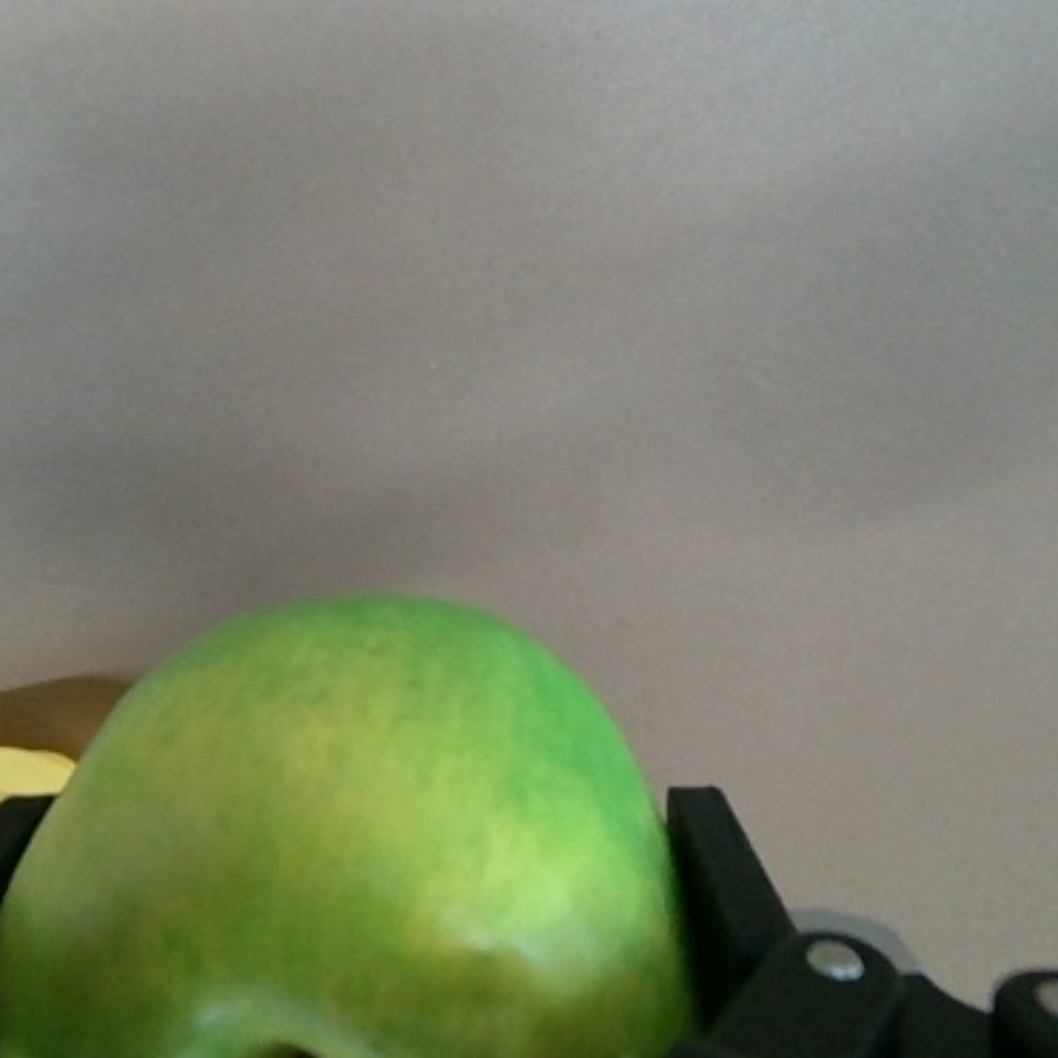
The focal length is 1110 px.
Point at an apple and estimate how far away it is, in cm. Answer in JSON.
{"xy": [352, 854], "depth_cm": 10.9}
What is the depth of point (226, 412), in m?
0.286
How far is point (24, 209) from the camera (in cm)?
26.8
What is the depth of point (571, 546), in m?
0.297
